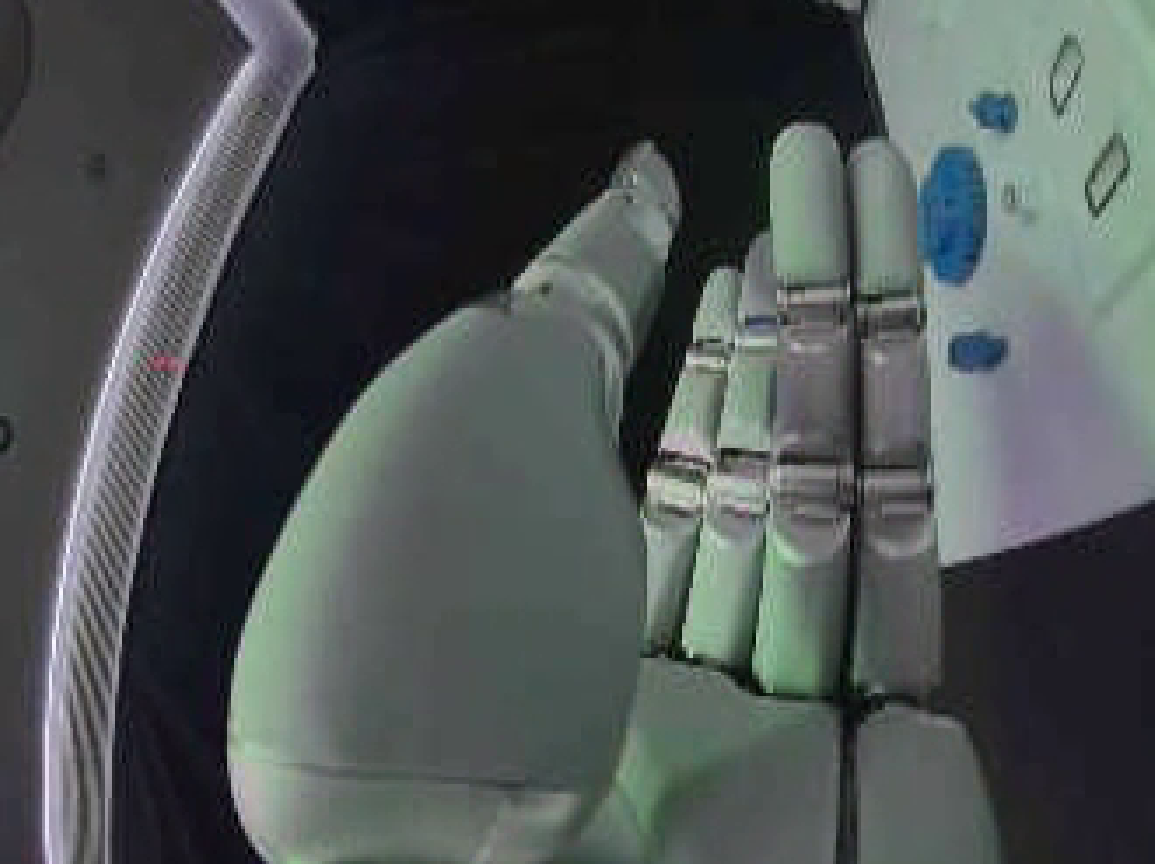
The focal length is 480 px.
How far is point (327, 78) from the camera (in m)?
1.26
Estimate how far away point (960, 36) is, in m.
0.17
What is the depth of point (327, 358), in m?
0.86
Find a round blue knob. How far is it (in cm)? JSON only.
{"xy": [950, 201], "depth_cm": 19.7}
